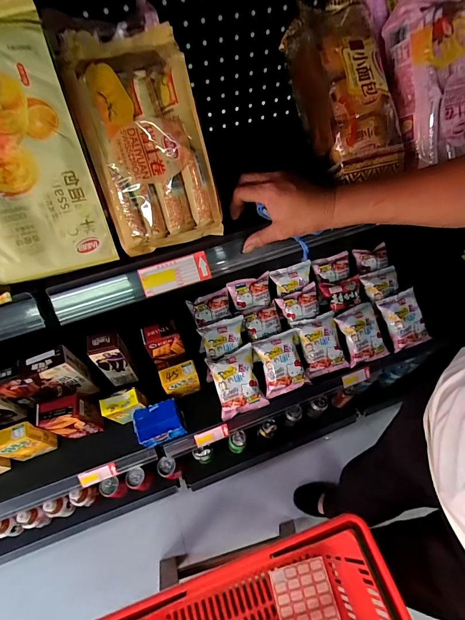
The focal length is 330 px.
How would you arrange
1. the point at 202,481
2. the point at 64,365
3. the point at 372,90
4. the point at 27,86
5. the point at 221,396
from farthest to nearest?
1. the point at 202,481
2. the point at 221,396
3. the point at 64,365
4. the point at 372,90
5. the point at 27,86

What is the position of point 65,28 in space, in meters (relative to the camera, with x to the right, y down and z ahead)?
(-0.194, -0.327, 0.380)

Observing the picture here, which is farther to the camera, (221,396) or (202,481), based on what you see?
(202,481)

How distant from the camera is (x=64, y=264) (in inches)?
15.57

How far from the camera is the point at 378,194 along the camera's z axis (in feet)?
1.278

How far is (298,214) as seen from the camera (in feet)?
1.356

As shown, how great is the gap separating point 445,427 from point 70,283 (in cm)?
50.1

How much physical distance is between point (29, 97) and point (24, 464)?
876mm

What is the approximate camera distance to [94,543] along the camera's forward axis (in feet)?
3.540

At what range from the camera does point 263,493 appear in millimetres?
1159

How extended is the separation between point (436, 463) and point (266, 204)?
15.05 inches

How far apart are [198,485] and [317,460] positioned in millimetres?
441

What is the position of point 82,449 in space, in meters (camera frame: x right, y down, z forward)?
(-0.395, 0.368, 0.864)

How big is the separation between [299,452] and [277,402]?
0.407 metres

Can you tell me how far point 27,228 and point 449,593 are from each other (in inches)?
31.52

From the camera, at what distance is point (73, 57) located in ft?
1.161

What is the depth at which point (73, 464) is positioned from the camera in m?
0.846

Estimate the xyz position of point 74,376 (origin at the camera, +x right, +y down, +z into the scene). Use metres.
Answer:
(-0.400, 0.169, 0.828)

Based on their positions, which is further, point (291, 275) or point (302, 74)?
point (291, 275)

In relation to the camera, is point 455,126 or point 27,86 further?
point 455,126

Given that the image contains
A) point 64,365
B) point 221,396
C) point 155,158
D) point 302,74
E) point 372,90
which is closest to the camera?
point 155,158

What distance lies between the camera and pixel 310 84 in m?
0.469

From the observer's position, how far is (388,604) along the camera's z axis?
19.82 inches
